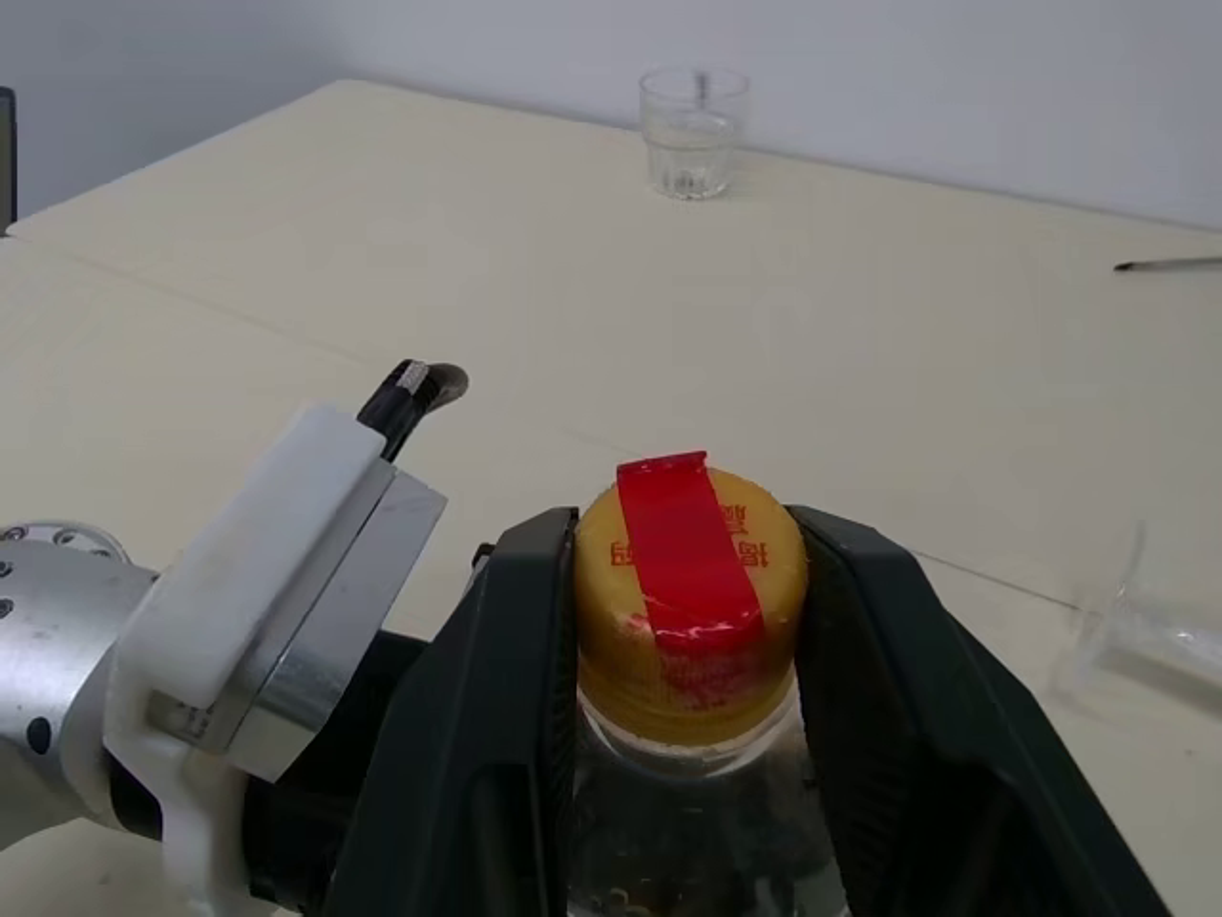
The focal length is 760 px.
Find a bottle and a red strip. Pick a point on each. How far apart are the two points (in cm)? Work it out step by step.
Bottle: at (690, 767), depth ≈ 9.1 cm
Red strip: at (690, 547), depth ≈ 8.3 cm
Offset in the image plane ≈ 2.7 cm
Depth offset = 9.1 - 8.3 = 0.8 cm
Straight-line distance = √(offset in the image plane² + depth offset²) = √(2.7² + 0.8²) = 2.8 cm
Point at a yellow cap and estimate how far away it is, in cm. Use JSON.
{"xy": [686, 606], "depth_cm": 7.7}
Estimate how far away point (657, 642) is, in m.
0.07
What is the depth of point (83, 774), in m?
0.15
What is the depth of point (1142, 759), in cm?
27.4
